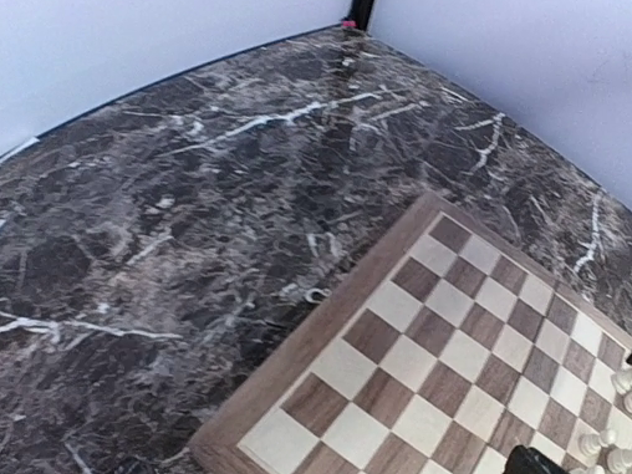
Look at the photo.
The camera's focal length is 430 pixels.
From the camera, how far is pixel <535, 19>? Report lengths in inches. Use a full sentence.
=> The depth of pixel <535, 19> is 20.0 inches.
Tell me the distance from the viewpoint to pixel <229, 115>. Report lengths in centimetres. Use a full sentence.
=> From the viewpoint of this photo, pixel <229, 115> is 43.8 centimetres away.
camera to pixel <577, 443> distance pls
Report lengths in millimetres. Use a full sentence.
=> The z-distance from the camera to pixel <577, 443> is 237 millimetres.
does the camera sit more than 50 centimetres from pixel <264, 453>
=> No.
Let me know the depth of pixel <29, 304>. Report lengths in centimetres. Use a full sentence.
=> From where the picture was taken, pixel <29, 304> is about 26.6 centimetres away.
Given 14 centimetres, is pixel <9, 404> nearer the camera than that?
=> No.
